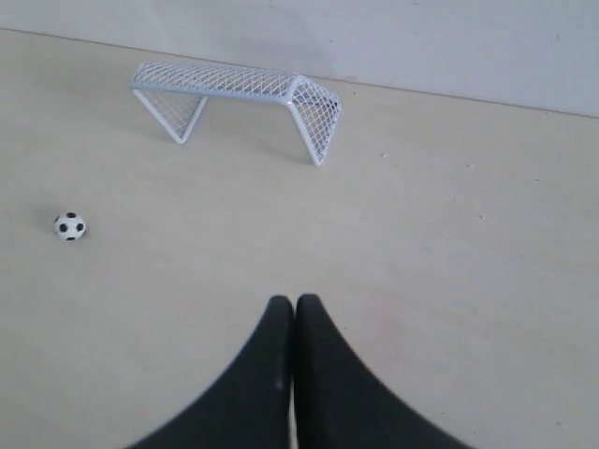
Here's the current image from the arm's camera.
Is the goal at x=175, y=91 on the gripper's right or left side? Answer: Left.
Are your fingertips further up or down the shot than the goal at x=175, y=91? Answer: Down.
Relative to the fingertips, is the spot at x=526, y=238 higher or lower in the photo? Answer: Higher.
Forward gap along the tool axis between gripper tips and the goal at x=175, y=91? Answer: 0.387 m.
